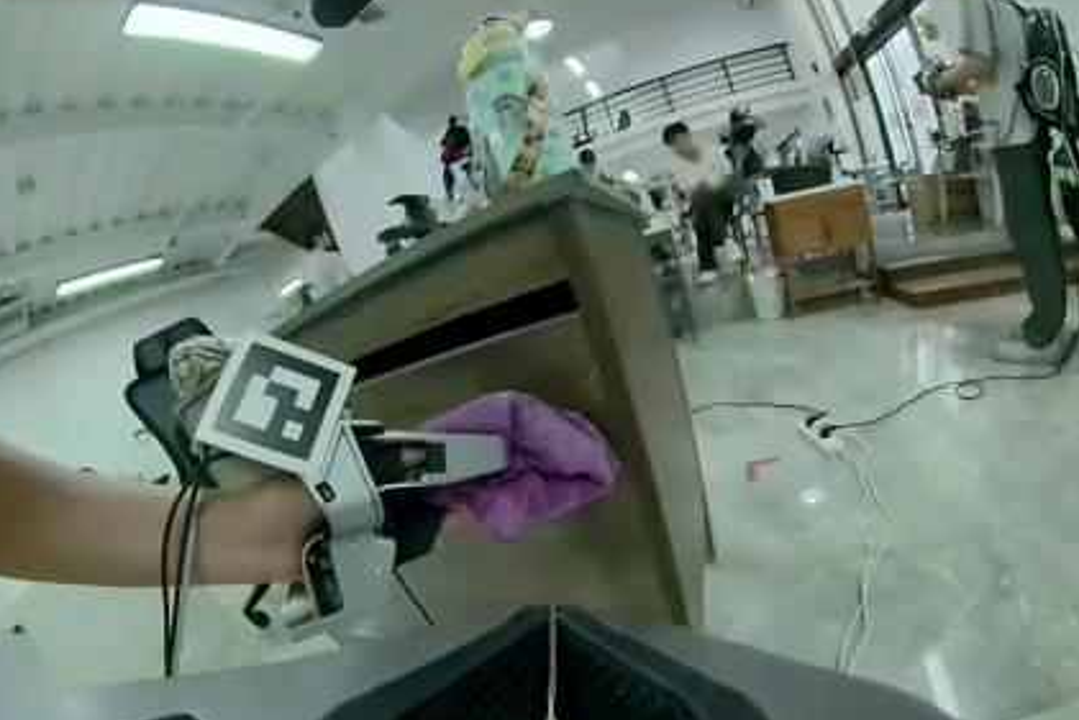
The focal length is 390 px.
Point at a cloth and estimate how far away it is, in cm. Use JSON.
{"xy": [529, 465], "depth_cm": 28.9}
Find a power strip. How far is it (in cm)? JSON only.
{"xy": [836, 434], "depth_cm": 104.7}
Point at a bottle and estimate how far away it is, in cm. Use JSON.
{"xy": [503, 111], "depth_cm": 29.6}
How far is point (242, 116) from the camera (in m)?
2.034
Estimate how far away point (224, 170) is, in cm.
262.5
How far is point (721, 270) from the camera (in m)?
2.577
